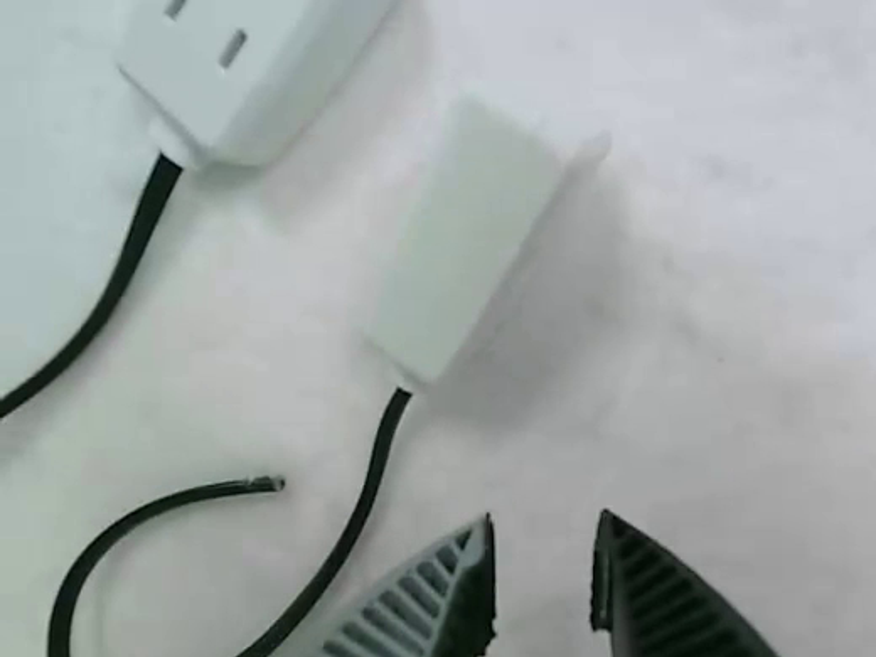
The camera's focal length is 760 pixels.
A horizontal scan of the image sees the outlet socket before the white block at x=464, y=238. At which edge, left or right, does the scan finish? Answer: right
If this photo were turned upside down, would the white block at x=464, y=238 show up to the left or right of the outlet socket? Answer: left
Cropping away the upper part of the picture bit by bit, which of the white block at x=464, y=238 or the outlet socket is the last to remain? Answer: the white block
